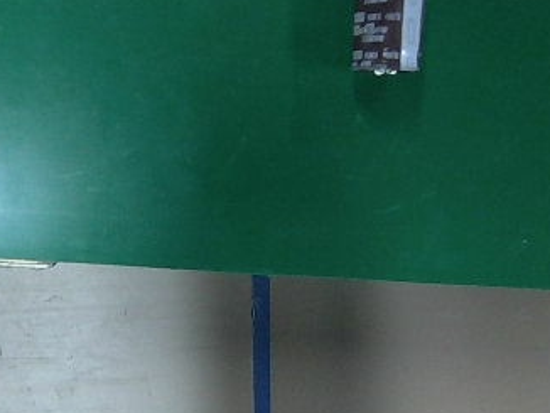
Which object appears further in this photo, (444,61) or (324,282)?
(324,282)

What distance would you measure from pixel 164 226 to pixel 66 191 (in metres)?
0.049

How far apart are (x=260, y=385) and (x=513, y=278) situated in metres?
0.155

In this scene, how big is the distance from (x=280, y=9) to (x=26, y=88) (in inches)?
4.91

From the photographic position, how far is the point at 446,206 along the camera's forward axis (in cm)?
39.2

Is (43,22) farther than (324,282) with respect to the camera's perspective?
No

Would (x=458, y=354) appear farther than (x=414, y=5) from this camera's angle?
Yes

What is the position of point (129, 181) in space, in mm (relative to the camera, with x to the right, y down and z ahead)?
(-69, -12, 366)

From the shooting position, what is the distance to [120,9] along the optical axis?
359mm

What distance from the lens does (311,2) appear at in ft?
1.225

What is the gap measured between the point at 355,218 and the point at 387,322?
0.350 ft

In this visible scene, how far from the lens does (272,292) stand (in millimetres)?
455

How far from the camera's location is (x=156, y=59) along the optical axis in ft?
1.195

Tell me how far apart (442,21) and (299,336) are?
19.1 cm

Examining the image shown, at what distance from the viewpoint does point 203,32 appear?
0.366 m

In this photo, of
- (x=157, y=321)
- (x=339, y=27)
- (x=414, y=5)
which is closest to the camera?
(x=414, y=5)

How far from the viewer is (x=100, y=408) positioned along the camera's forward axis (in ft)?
1.468

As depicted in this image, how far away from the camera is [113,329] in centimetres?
44.3

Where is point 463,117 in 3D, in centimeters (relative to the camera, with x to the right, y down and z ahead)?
(8.9, -4.3, 39.0)

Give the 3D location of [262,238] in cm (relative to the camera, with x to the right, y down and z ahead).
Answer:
(-0.6, 1.5, 37.7)

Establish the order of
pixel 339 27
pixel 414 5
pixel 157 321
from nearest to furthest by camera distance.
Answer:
1. pixel 414 5
2. pixel 339 27
3. pixel 157 321

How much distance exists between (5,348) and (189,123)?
180 mm

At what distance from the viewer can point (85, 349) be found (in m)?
0.442
